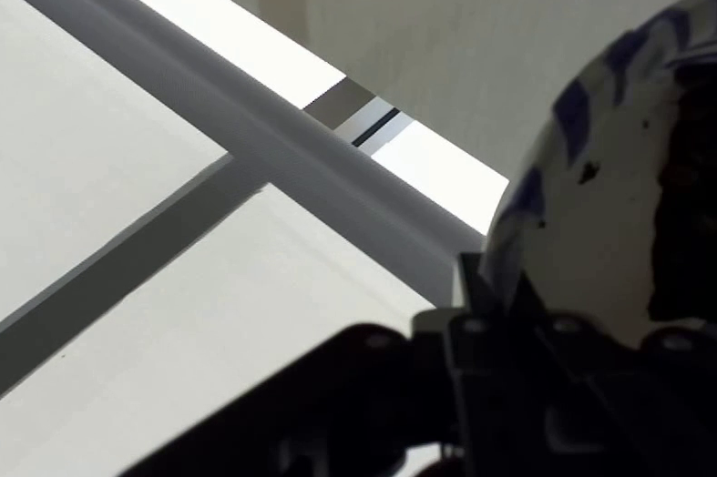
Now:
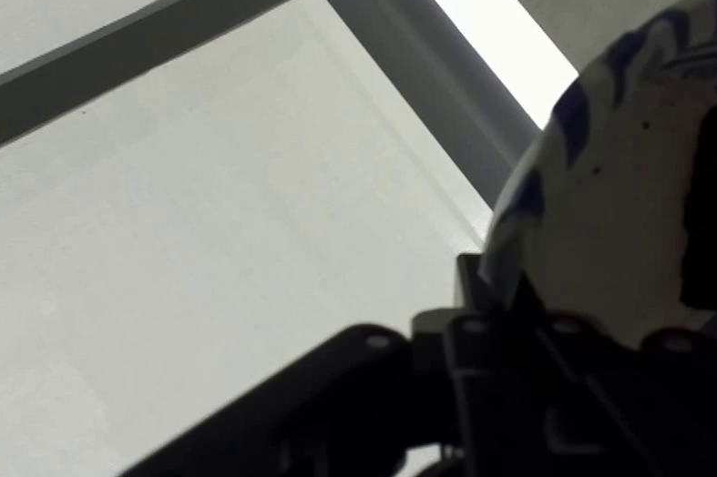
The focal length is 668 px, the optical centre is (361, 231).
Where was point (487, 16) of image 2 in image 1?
[437, 169]
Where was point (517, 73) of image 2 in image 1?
[479, 211]
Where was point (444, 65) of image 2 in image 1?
[407, 222]
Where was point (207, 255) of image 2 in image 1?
hidden
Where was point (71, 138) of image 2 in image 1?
[55, 383]
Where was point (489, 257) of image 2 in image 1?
on the gripper
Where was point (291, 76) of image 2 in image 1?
[263, 268]
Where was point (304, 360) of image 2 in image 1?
on the gripper
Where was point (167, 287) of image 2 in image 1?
out of view
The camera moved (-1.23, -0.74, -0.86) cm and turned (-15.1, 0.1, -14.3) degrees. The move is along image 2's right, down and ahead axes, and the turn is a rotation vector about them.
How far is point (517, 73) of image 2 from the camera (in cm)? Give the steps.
In image 1: (479, 211)
Lens distortion: small
With the camera's turn undone = (479, 211) rotated by (15.1, -0.1, 14.3) degrees = (506, 63)
Disparity in x = 506 - 517 = -11 px
Pixels from centre = 506 - 361 = 145 px
Depth = (focal length * move right - pixels from centre * move ahead) / disparity = (668 * (-1.23) - 145 * (-0.86)) / (-11) = (-821.64 - (-124.7)) / (-11) = -696.94 / (-11) = 63.4 cm
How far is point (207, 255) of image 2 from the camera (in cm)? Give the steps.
In image 1: hidden, so can't triangulate
Depth ~ 52.4 cm
